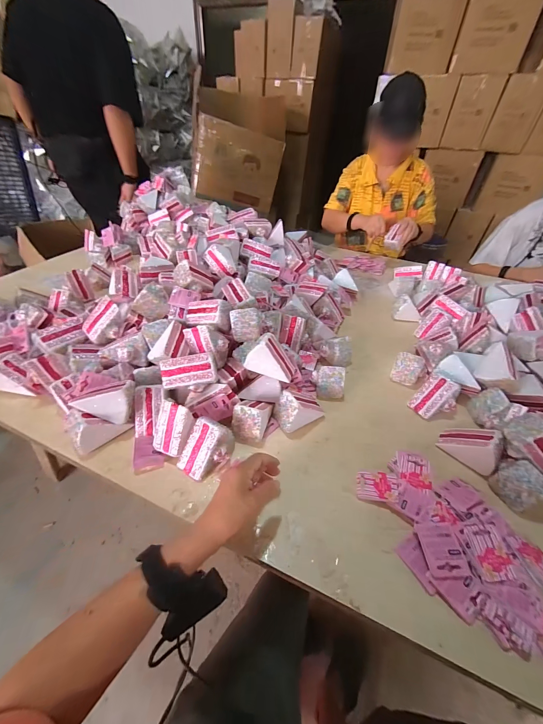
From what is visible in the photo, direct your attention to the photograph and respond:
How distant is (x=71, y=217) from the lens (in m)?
2.136

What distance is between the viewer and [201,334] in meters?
0.511

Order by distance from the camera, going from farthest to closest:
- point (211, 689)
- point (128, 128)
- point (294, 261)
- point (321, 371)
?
1. point (128, 128)
2. point (294, 261)
3. point (321, 371)
4. point (211, 689)

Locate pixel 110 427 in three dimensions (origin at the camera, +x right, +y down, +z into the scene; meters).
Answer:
(-0.266, 0.109, 0.461)

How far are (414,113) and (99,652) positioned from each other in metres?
1.544

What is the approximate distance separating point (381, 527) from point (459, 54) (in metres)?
2.378

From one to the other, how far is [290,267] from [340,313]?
0.203 meters

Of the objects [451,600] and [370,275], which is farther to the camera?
[370,275]

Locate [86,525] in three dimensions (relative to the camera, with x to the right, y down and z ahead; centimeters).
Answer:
(-62.8, 55.3, 94.6)

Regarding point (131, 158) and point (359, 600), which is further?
point (131, 158)

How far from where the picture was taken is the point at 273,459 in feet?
1.315

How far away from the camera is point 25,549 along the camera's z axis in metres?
0.865

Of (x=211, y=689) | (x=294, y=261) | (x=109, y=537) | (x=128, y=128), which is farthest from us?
(x=128, y=128)

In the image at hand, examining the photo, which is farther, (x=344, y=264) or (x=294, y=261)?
(x=344, y=264)

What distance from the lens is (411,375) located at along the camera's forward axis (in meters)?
0.613

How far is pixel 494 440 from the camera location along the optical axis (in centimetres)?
45.2

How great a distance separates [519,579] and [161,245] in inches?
35.60

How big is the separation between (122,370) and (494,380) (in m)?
0.714

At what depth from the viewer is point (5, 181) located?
1.815 metres

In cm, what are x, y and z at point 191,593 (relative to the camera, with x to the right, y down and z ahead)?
(-8.9, 25.7, 31.1)

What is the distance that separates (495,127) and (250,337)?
2.245 metres

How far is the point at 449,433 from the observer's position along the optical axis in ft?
1.683

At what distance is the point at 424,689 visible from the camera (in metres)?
0.743
